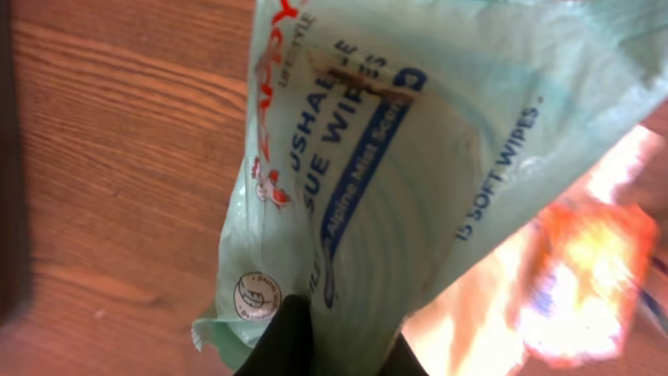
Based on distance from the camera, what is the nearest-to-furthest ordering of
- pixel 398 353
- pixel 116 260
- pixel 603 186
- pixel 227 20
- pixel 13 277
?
pixel 398 353 → pixel 603 186 → pixel 227 20 → pixel 116 260 → pixel 13 277

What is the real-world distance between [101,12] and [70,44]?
0.104 ft

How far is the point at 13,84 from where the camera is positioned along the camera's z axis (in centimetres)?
24.6

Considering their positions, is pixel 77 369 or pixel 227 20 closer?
pixel 227 20

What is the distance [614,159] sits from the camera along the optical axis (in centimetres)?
18.7

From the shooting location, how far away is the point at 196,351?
0.853 feet

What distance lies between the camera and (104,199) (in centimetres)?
25.0

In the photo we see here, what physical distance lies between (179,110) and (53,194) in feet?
0.399

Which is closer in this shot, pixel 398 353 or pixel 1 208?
pixel 398 353

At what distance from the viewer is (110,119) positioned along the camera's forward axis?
238 mm

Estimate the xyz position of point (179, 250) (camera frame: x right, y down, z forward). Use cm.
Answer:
(-10.6, 4.3, 24.6)

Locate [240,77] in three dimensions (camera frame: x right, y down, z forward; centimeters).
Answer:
(-5.6, -6.6, 21.7)

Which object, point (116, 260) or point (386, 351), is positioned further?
point (116, 260)

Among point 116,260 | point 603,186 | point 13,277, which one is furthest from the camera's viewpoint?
point 13,277

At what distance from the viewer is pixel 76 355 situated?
28.2cm

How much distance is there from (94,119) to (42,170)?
0.199ft

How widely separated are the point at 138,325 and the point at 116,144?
0.134m

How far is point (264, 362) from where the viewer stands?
6.1 centimetres

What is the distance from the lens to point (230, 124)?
0.223m

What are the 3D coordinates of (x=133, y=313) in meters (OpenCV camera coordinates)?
(-0.149, 0.093, 0.264)

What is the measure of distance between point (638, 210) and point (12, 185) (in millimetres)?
403

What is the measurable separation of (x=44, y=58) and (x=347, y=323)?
280 mm

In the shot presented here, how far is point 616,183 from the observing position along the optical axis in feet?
0.617
